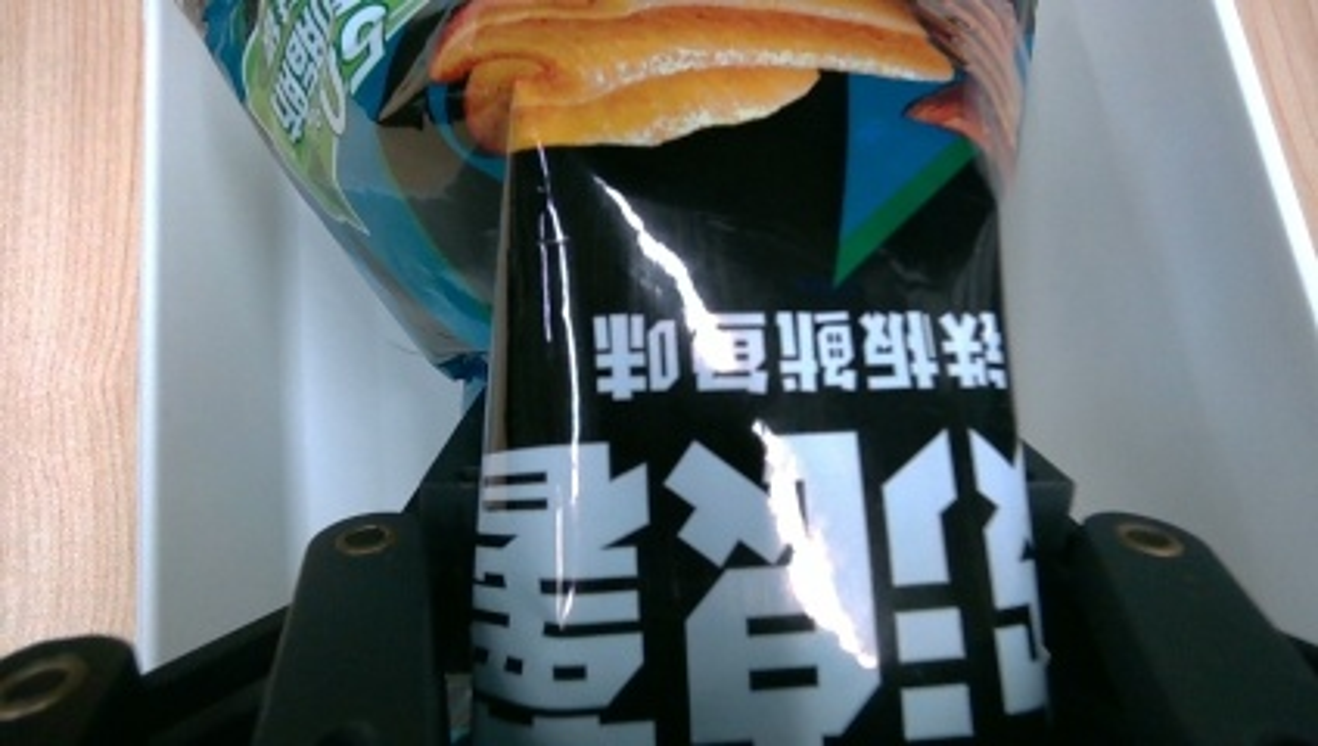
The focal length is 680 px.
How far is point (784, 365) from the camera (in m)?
0.063
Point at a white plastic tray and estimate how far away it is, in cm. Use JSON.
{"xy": [299, 411], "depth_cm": 15.4}
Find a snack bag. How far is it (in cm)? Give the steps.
Pixel: (756, 567)
Opposite edges: (488, 383), (1006, 360)
Apparent size = √((1006 - 488)² + (383 - 360)²) = 519 px
Actual size ≈ 5.0 cm
Distance = focal length · actual size / apparent size = 680 · 5.0 / 519 = 6.6 cm
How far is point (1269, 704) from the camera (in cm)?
5.2
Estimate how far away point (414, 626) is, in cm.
6.0
